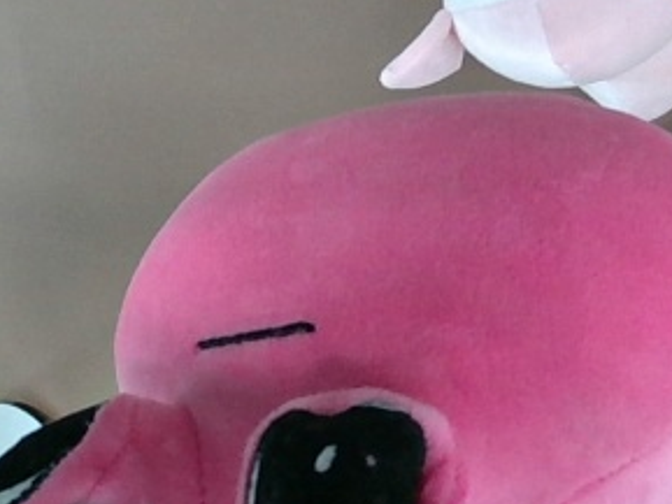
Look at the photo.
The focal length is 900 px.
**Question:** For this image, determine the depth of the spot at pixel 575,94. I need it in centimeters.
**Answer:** 47 cm

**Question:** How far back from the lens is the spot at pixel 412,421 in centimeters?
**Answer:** 17 cm

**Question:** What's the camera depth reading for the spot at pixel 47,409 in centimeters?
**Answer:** 97 cm

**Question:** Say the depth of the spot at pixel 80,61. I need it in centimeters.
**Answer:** 73 cm

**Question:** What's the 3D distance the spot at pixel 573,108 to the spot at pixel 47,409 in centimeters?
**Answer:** 85 cm

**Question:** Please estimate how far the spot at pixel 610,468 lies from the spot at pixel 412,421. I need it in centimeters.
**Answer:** 5 cm

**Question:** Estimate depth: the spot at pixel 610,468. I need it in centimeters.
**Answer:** 19 cm

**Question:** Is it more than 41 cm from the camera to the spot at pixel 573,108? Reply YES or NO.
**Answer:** NO

